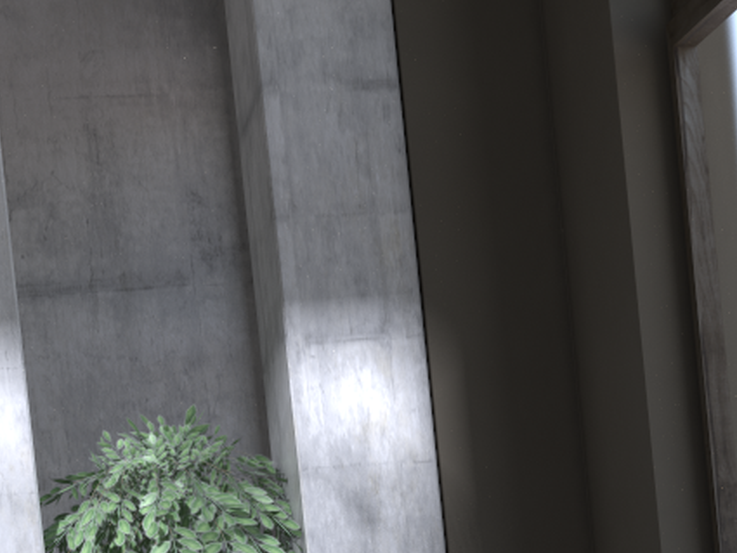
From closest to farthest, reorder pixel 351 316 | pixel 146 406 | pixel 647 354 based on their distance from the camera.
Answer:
pixel 647 354
pixel 351 316
pixel 146 406

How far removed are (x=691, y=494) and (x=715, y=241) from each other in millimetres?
658

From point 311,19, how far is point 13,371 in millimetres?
1324

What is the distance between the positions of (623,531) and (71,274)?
4216 millimetres

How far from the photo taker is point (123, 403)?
302 inches

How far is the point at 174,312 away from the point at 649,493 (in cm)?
417

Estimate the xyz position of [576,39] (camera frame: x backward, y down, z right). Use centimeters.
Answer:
(-451, -63, 57)

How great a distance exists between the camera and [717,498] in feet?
13.1

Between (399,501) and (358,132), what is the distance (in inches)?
41.9

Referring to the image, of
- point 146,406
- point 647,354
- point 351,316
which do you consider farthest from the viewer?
point 146,406

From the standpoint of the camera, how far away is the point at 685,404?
13.4 feet

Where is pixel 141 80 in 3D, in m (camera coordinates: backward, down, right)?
(-8.06, -0.95, -1.14)

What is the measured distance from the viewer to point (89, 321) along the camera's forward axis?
773 cm

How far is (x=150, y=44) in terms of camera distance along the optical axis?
319 inches

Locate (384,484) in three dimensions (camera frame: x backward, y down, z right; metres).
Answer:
(-4.39, 0.59, 0.05)

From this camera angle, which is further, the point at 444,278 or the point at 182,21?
the point at 182,21

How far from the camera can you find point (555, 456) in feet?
14.8

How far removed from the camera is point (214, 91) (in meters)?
8.12

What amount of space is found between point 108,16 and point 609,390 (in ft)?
14.9

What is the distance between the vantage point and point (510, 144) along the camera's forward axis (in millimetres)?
4682

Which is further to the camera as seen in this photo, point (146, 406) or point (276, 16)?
point (146, 406)

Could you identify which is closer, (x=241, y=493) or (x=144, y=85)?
(x=241, y=493)

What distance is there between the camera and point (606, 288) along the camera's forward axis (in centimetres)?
433
